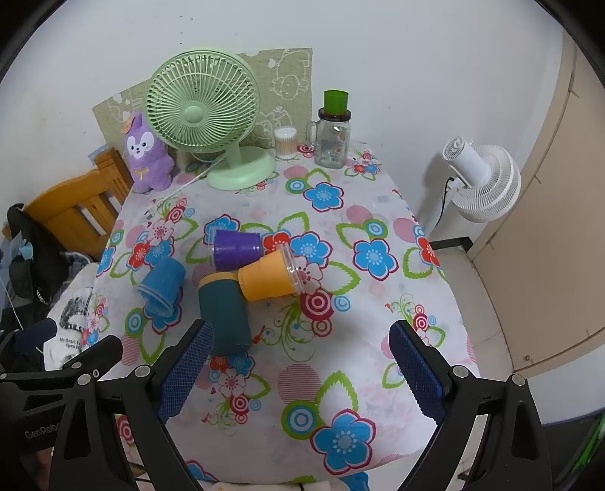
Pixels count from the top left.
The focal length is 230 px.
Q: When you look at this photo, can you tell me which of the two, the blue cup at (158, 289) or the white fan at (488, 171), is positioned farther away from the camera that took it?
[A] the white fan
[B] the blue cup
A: A
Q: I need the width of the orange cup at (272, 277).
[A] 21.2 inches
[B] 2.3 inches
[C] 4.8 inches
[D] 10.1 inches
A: B
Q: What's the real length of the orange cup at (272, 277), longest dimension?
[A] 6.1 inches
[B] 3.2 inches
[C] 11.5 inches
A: B
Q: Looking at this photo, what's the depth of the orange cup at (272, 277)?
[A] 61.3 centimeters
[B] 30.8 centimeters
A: B
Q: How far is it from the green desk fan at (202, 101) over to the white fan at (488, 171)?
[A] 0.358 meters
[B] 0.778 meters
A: B
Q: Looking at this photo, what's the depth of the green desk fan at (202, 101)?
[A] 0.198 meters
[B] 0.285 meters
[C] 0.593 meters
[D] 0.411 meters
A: B
